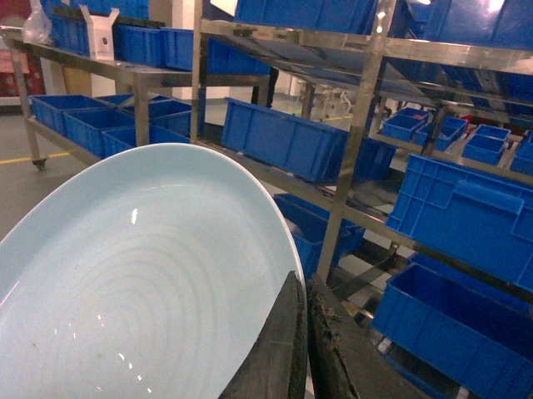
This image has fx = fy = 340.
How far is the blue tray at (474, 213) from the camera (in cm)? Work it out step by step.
True size: about 17.3 cm
Opposite edges: (458, 259), (489, 174)
Size in pixels = sqrt((489 - 458)^2 + (259 - 174)^2) = 90 px
Depth = focal length * true size / size in pixels = 340 * 17.3 / 90 = 65.4 cm
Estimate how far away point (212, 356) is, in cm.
12.0
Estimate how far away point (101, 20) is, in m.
1.678
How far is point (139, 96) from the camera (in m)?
1.346
